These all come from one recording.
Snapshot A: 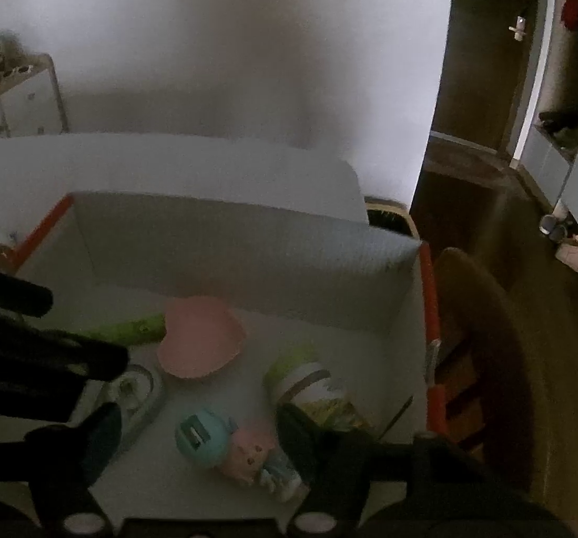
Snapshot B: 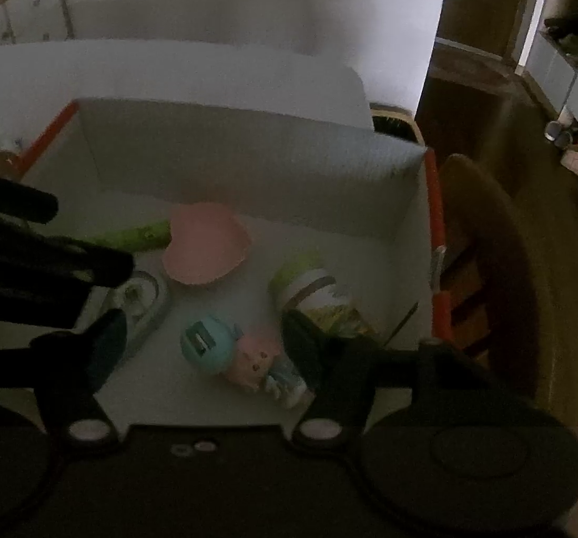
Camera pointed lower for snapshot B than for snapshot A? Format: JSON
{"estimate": "yes"}
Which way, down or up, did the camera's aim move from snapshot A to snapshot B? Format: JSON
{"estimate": "down"}
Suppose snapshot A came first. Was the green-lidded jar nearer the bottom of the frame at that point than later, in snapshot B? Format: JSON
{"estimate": "yes"}
